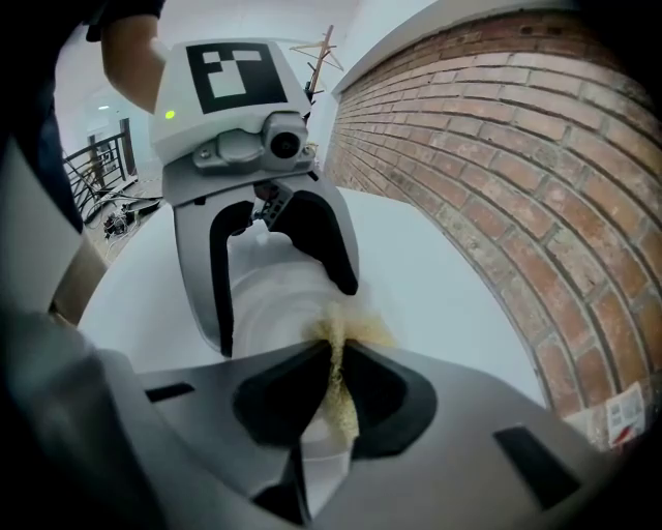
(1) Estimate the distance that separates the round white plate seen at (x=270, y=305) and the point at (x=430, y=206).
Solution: 18.8 inches
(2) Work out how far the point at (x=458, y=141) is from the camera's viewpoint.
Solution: 11.1 inches
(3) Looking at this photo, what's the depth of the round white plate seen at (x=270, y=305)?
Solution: 4.9 inches
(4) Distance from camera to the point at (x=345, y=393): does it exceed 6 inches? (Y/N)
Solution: N
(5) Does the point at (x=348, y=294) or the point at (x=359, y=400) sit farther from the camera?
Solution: The point at (x=348, y=294)
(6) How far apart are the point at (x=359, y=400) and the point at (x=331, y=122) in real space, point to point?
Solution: 110.4 inches
